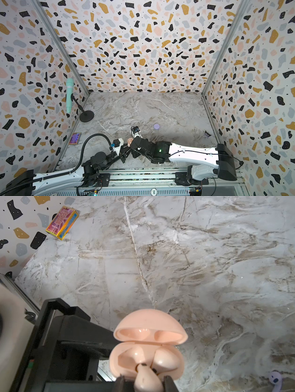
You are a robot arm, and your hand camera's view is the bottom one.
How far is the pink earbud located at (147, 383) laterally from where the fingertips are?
0.3 cm to the right
